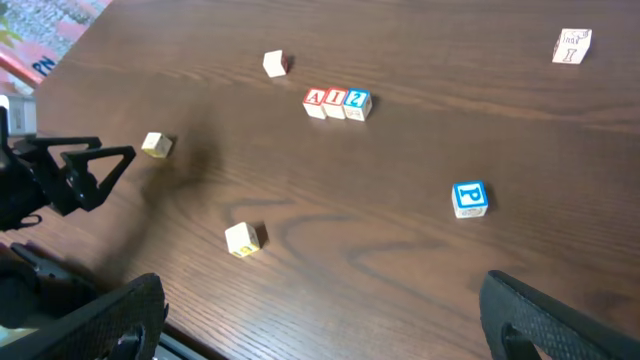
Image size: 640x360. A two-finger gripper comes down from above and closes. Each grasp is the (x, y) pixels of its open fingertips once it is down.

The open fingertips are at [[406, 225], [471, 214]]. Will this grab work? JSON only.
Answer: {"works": false, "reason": "finger_hits_object"}

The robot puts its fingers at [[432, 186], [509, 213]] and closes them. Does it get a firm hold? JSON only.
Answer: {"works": true}

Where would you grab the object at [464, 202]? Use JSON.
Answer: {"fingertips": [[443, 205], [493, 200]]}

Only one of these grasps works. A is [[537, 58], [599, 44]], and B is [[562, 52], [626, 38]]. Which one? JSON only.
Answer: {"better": "A", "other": "finger_hits_object"}

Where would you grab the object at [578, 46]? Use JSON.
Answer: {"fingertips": [[543, 50], [593, 54]]}

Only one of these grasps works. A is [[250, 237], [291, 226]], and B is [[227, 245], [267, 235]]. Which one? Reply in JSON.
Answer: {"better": "B", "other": "finger_hits_object"}

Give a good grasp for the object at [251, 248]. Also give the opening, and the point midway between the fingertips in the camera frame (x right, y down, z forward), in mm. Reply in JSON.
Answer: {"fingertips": [[220, 252], [274, 234]], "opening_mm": 77, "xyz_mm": [-91, 84, 421]}

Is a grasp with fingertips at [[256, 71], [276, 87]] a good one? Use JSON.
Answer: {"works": false, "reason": "slips"}

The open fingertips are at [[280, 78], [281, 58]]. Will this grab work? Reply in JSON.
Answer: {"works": true}

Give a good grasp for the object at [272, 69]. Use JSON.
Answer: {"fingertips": [[261, 70], [297, 61]]}

